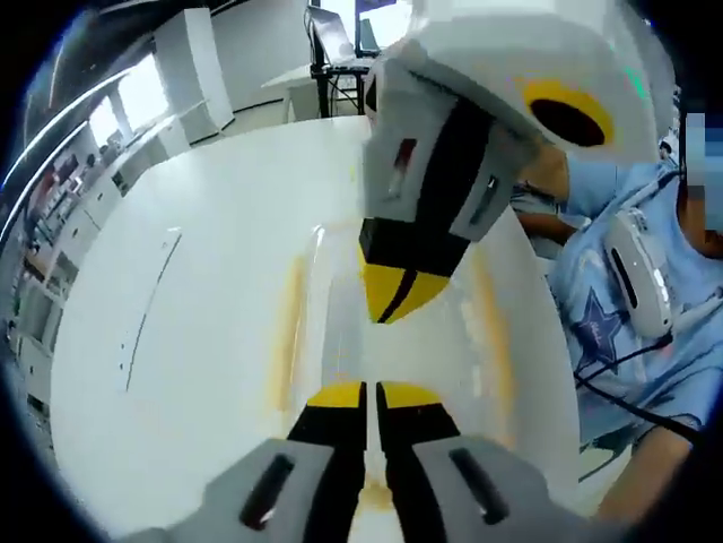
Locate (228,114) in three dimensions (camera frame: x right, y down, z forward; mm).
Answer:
(-2501, -2798, 3062)

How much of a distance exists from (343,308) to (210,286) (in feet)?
0.602

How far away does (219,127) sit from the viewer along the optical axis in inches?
113.65

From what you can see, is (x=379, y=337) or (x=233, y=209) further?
(x=233, y=209)

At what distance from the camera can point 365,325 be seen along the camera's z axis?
0.227m

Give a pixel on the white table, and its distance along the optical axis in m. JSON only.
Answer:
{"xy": [203, 225], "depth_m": 0.336}

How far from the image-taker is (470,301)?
234 millimetres

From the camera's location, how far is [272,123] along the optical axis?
2.739 metres

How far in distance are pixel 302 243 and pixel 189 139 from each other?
452.2 centimetres

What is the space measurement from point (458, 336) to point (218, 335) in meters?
0.256

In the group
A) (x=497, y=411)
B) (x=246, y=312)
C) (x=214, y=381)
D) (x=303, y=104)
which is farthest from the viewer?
(x=303, y=104)

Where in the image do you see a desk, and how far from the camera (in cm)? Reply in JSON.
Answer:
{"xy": [237, 175], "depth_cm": 42.1}

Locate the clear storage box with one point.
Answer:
[339, 341]

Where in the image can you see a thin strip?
[150,302]

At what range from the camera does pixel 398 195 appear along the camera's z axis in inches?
3.60

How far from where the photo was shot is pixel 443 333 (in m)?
0.217

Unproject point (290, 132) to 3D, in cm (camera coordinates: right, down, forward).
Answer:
(-20.3, -36.3, 53.2)

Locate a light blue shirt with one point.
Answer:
[574, 292]

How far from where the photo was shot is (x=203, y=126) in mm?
2685

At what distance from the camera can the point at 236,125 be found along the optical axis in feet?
10.064

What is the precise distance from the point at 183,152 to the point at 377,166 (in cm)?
332.4

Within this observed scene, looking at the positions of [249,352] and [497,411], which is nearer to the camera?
[497,411]
